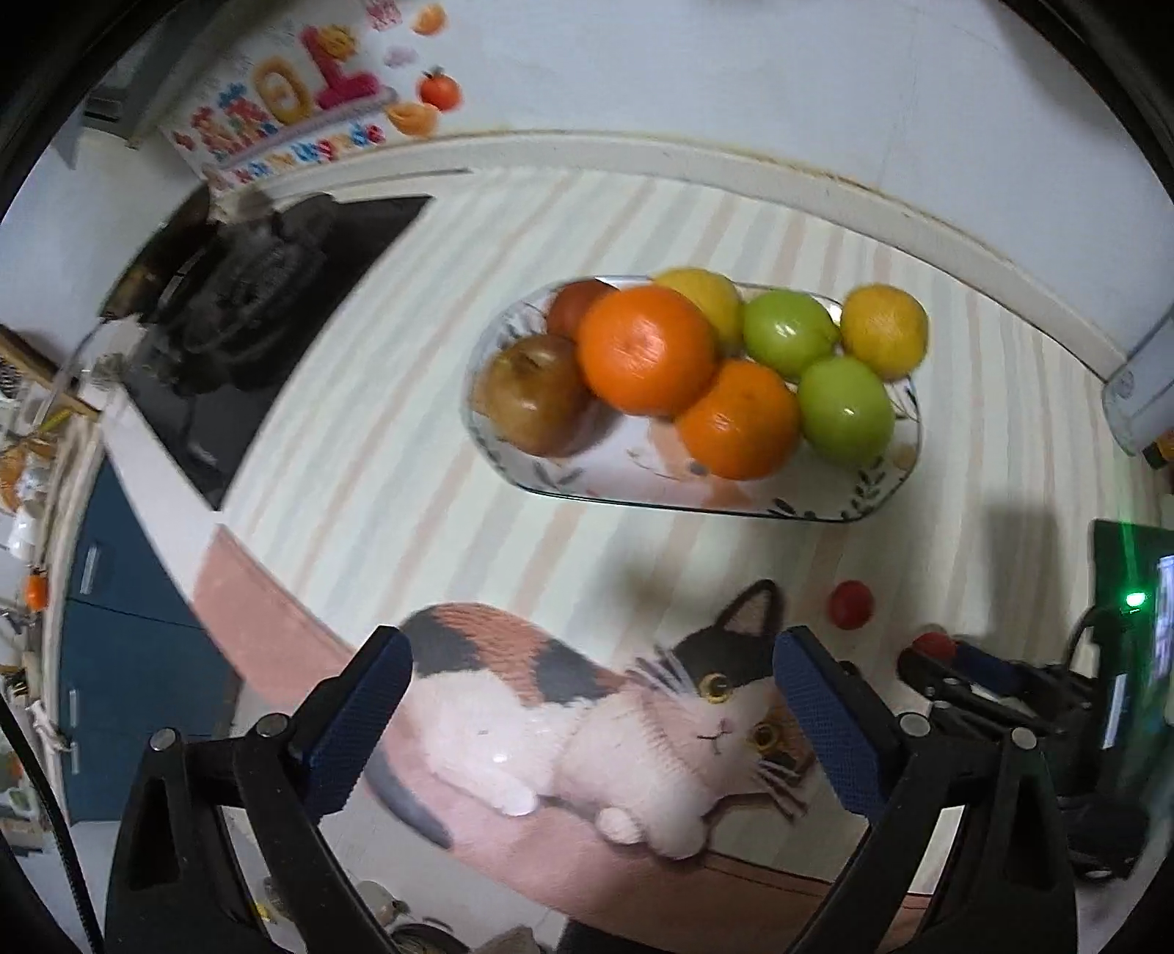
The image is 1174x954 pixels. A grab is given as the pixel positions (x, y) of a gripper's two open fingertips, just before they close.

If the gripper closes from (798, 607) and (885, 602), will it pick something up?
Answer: Yes

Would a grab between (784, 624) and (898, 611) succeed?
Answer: Yes

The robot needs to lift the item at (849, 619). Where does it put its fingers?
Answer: [[836, 566], [850, 649]]

